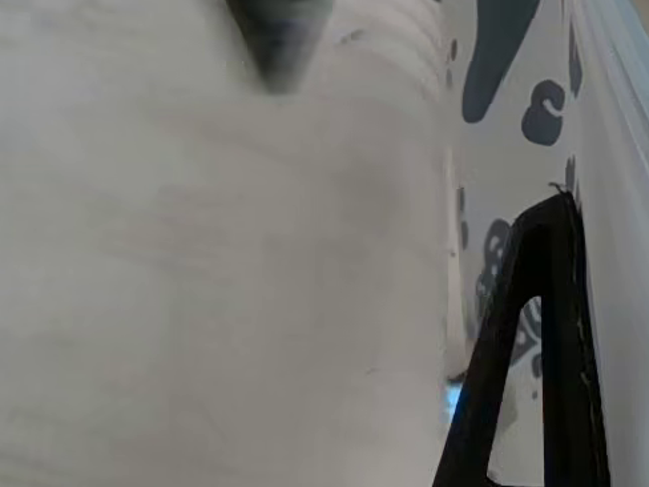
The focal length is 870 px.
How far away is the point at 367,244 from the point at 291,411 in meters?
0.05

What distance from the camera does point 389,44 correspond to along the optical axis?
0.29 metres

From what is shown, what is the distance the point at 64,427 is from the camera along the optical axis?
0.21m

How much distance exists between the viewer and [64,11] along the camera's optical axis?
262mm

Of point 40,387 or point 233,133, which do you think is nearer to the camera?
point 40,387

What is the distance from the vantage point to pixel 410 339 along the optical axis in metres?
0.24

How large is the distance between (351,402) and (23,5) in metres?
0.14

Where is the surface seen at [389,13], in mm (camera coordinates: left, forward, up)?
(-22, 292, 77)

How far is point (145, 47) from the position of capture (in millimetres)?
263

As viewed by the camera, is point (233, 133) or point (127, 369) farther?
point (233, 133)

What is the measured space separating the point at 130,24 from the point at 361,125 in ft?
0.23

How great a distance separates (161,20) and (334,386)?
120 mm

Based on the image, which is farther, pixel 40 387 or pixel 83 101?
pixel 83 101

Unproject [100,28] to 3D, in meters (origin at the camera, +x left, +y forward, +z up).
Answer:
(0.061, 0.262, 0.061)

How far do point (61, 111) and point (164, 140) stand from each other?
0.087 feet

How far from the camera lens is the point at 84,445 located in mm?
209

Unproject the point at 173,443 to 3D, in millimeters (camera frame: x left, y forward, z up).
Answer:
(34, 213, -47)

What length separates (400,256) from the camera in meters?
0.25

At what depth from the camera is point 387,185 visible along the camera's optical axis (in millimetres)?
261

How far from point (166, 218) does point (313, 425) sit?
67 millimetres

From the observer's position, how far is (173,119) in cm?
25.3
